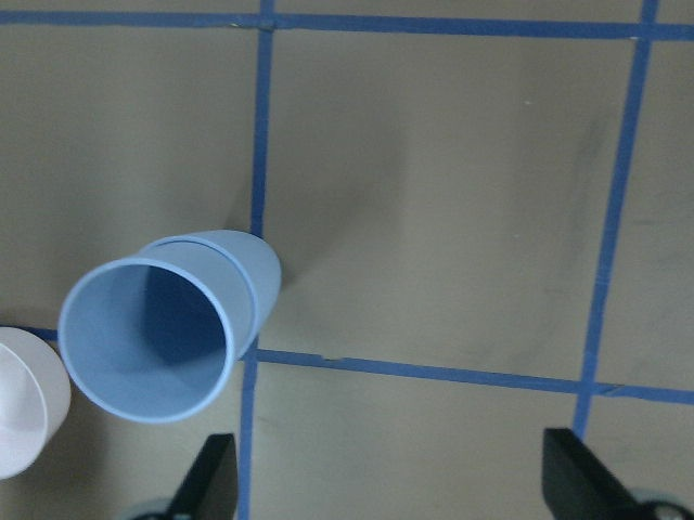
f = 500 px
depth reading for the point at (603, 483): 0.113 m
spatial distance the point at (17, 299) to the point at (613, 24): 0.469 m
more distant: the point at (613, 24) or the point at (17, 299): The point at (17, 299)
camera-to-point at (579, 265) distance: 0.341 m
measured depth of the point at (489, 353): 0.360 m
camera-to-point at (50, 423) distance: 0.366 m
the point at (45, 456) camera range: 0.420 m
